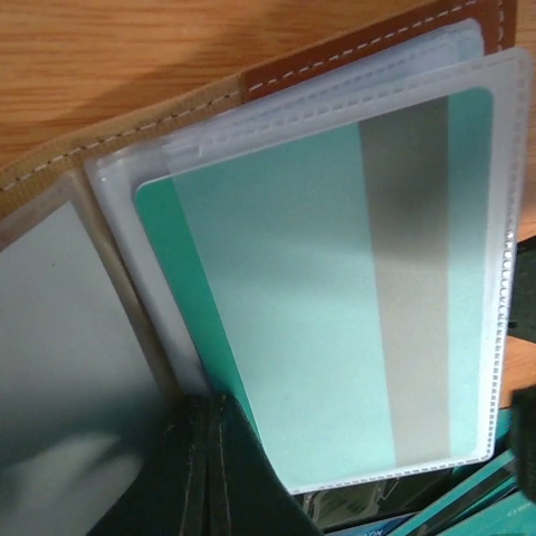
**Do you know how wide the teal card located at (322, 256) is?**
My estimate is 5.5 centimetres.

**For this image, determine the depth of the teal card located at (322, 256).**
Somewhere near 7.7 centimetres.

